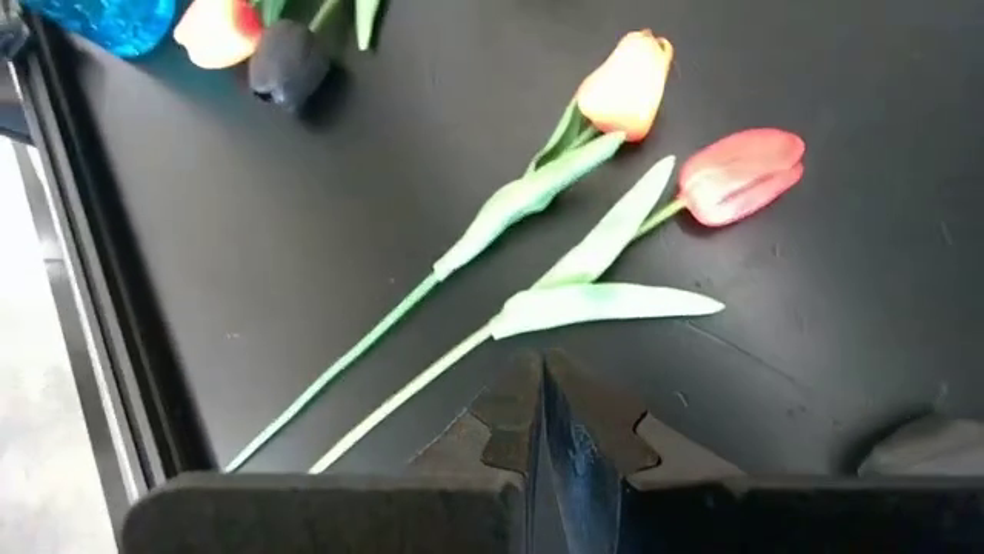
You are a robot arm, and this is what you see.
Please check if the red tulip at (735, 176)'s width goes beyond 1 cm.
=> yes
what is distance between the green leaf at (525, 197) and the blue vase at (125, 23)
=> 27 cm
